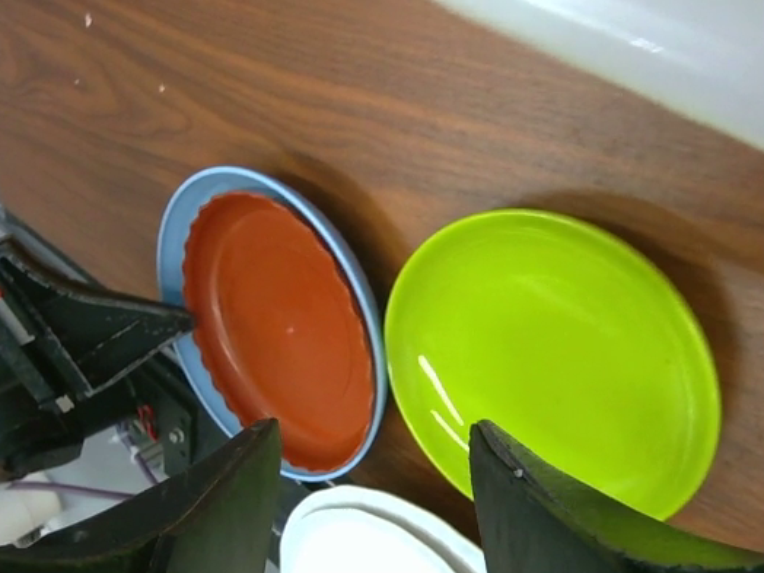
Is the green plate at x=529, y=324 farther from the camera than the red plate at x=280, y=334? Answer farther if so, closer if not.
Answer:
closer
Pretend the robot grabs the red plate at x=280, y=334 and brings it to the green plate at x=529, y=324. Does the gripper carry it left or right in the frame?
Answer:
right
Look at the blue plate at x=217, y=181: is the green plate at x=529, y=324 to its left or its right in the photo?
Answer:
right
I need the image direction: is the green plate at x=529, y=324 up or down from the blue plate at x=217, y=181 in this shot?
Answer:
down
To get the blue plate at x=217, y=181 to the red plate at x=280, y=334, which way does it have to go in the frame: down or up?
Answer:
down
